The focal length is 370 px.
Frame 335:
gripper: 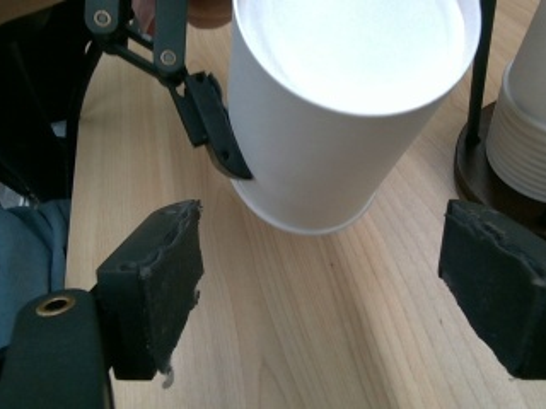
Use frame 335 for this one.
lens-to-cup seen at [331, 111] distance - 3.5 inches
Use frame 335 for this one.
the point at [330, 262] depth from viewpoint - 8.6 inches
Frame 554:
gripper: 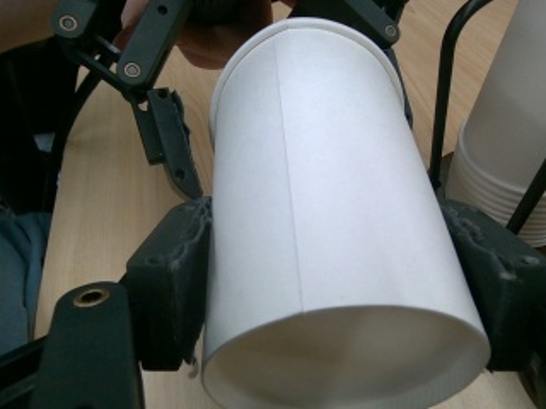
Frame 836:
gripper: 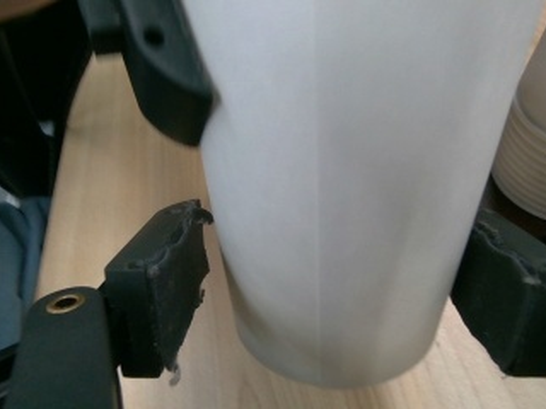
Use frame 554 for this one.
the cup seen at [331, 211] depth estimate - 2.6 inches
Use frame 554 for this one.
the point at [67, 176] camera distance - 13.9 inches
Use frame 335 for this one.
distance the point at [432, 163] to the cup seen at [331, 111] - 6.7 inches
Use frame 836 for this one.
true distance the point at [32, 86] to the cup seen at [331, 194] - 18.5 inches
